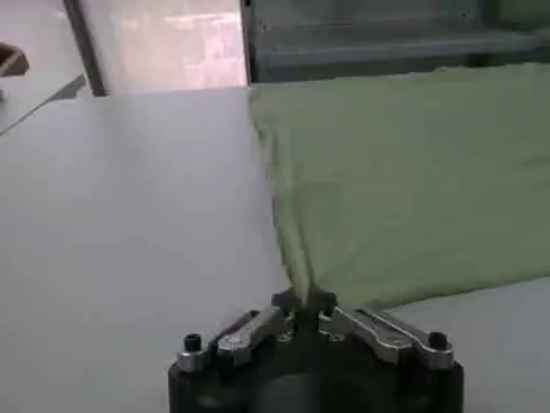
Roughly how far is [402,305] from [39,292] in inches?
9.29

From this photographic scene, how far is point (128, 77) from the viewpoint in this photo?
167.1 centimetres

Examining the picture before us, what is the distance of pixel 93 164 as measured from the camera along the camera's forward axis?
40.8 cm

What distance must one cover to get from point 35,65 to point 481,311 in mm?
1971

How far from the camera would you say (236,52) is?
62.93 inches

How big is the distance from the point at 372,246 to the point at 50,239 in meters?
0.251

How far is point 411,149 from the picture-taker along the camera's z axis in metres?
0.391

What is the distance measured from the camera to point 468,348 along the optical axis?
192 millimetres

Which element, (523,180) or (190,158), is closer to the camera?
(523,180)

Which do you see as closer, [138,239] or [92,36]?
[138,239]

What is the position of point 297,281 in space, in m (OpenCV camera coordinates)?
(0.014, 0.048, 0.236)

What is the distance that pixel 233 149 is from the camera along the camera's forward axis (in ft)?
1.369

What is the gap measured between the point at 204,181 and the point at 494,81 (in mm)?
497

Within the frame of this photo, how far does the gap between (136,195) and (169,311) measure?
153 mm

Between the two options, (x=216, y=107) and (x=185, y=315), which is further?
(x=216, y=107)

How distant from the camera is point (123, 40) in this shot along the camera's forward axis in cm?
158.7

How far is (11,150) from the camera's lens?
0.454 meters

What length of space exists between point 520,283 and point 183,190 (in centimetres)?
27.7

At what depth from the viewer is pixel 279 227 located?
0.287m

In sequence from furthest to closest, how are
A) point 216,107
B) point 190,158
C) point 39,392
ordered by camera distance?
point 216,107
point 190,158
point 39,392

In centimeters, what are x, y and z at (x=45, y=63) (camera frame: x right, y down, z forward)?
(-100.8, -62.8, 163.6)

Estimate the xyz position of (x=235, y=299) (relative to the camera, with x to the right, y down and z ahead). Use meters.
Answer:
(-0.025, 0.058, 0.232)

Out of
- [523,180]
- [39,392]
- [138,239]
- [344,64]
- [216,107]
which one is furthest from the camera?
[344,64]
